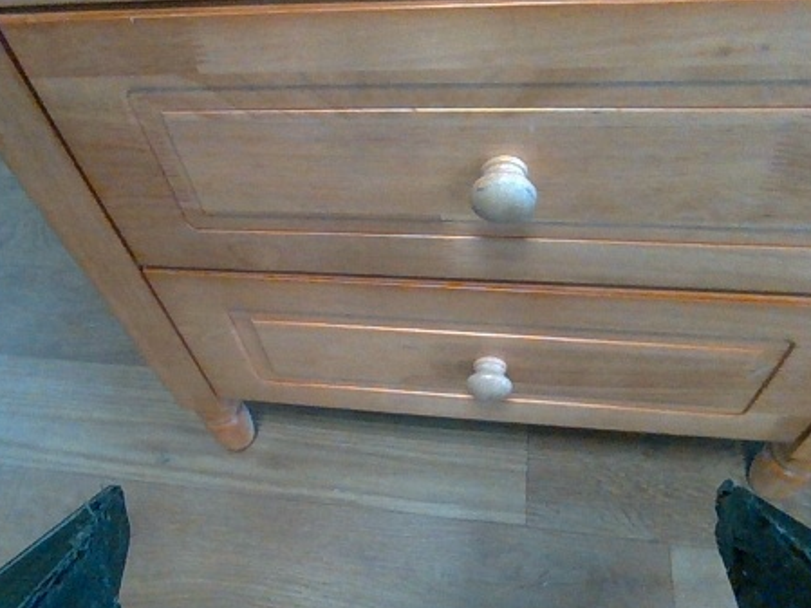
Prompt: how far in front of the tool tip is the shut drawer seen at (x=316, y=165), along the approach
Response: Around 22 cm to go.

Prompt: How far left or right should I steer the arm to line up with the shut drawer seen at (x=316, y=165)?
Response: 2 cm left, roughly.

